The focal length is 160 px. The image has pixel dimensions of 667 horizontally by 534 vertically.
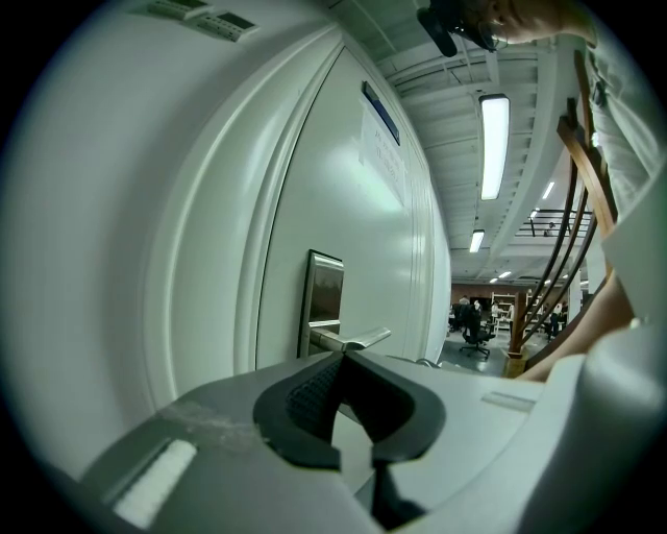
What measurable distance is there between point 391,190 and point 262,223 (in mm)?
418

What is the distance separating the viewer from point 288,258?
0.622ft

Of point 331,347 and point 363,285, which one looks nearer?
point 331,347

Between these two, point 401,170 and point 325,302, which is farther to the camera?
point 401,170

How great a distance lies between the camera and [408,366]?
0.244 feet

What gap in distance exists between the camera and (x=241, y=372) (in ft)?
0.446

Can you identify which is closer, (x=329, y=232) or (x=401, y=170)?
(x=329, y=232)

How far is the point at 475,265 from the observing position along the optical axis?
3.301 meters

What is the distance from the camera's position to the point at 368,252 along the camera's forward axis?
1.093 feet

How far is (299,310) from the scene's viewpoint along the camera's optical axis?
203mm

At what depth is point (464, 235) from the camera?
7.649ft

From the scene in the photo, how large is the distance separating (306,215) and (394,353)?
51.0 centimetres

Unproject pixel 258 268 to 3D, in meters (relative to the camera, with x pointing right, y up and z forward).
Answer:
(-0.082, 0.000, 0.158)

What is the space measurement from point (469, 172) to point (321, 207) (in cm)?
189.8

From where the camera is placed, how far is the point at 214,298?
11.6 cm

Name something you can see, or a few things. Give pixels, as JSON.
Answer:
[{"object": "lever", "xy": [354, 339]}]

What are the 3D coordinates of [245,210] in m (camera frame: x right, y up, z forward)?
(-0.089, 0.058, 0.139)
